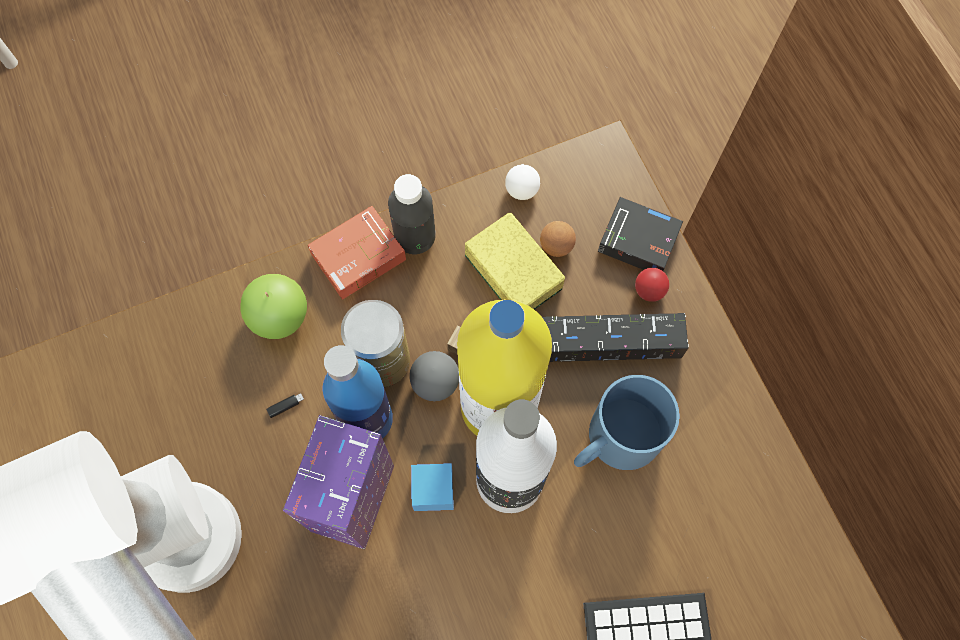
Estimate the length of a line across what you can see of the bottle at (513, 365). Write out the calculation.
Physical size ≈ 8.1 cm
Opposite edges: (459, 369), (547, 364)
Apparent size = √((547 − 459)² + (369 − 364)²) = 88 px
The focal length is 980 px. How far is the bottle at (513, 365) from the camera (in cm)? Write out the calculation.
Distance from the camera = focal length × physical size ÷ apparent size = 980 × 8.1 ÷ 88 = 90.2 cm
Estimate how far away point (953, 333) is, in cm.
113.5
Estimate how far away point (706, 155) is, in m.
2.029
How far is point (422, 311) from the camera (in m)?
1.161
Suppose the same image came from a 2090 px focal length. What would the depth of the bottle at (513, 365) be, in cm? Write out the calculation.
Distance from the camera = focal length × physical size ÷ apparent size = 2090 × 8.1 ÷ 88 = 192.4 cm
